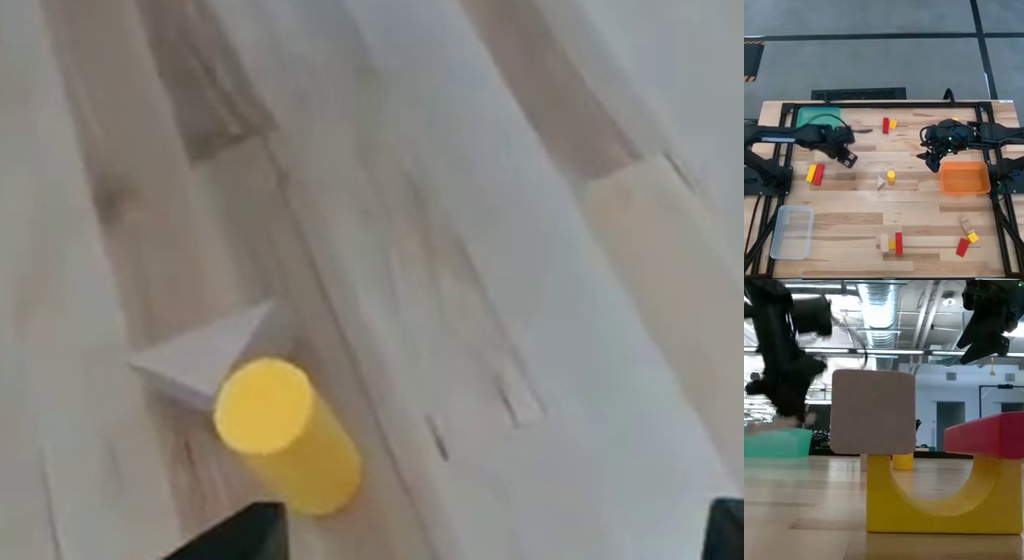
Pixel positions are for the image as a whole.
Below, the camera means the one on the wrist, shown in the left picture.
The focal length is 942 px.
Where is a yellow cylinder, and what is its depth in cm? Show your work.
Pixel: (289, 431)
Endpoints: (254, 471), (328, 402)
Apparent span = √((328 - 254)² + (471 - 402)²) = 101 px
Actual span ≈ 2.9 cm
Depth = focal length × actual span / apparent span = 942 × 2.9 / 101 = 27.0 cm
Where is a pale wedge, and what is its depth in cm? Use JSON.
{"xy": [205, 358], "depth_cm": 31.8}
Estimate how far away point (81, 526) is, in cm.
33.4
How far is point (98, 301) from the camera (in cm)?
37.3
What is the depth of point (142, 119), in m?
0.408
